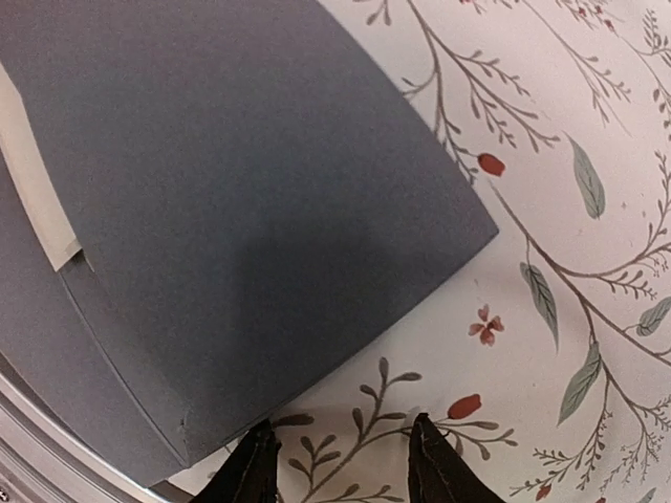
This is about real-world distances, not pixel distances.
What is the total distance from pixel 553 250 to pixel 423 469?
2.76 inches

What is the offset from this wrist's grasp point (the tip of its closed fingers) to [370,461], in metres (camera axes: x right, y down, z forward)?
(0.009, 0.012, 0.002)

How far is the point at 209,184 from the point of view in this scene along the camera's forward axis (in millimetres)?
83

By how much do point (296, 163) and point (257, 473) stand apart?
0.075 m

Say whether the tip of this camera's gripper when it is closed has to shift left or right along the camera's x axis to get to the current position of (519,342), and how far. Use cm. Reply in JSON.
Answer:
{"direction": "right", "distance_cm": 5.2}

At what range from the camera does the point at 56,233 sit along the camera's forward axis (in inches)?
3.20

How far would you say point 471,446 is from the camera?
0.096 meters

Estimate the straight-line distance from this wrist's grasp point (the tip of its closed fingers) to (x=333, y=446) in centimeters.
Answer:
0.7

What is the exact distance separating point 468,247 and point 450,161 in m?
0.023

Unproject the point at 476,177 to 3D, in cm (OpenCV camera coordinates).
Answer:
(3.7, -1.9, 9.0)

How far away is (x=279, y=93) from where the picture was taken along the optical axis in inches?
3.24

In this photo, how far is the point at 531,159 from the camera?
89 mm

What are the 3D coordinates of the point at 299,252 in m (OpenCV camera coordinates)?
(-0.009, 0.001, 0.086)

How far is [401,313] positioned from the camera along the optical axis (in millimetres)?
91

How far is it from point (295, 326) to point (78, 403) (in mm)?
80

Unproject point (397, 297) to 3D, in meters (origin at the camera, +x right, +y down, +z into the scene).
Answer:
(0.015, 0.012, 0.089)

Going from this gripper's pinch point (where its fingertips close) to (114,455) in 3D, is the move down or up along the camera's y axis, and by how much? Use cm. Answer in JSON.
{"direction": "down", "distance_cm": 1.7}

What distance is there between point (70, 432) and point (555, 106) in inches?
7.79

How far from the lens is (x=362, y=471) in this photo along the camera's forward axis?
96 mm

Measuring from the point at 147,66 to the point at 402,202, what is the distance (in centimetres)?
7.8

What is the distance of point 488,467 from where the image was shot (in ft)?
0.317

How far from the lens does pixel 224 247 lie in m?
0.084
